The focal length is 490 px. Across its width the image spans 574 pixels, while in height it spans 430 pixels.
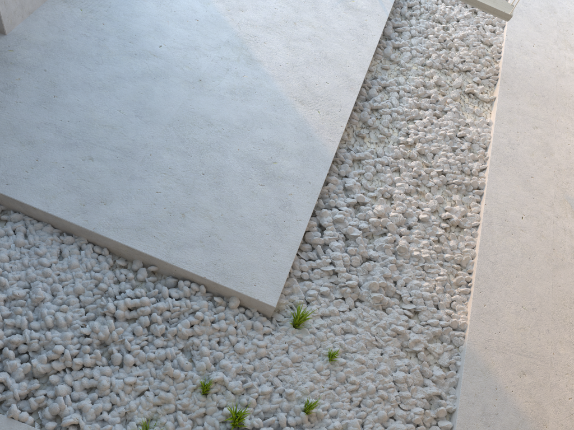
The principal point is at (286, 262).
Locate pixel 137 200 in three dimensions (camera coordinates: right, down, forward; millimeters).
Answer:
(-615, -254, 2039)

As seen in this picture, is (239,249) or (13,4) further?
(13,4)

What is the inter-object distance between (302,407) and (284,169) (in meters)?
1.09

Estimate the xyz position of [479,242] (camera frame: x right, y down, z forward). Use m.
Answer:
(0.96, -0.09, 2.46)

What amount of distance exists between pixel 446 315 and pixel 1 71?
2.27 metres

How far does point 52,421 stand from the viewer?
5.40 feet

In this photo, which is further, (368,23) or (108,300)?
(368,23)

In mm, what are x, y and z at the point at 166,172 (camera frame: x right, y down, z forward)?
(-520, -386, 2142)

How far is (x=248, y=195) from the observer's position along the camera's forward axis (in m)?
2.19

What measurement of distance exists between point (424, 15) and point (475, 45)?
410 mm

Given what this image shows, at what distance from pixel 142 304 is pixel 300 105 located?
134 cm

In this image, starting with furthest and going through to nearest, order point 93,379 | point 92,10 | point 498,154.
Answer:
point 498,154 → point 92,10 → point 93,379

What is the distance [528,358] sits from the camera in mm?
2180

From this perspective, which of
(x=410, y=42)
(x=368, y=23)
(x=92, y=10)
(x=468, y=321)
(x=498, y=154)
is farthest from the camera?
(x=410, y=42)

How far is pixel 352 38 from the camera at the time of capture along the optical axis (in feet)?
9.70

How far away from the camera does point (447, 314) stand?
224cm

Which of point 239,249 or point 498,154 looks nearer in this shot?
point 239,249

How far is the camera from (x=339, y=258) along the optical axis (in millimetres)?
2176

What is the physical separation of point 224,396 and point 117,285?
0.61m

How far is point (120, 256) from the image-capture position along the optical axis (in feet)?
6.61

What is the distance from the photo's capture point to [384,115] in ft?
9.26

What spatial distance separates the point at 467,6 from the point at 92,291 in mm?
3393

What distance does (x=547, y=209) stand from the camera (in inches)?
106
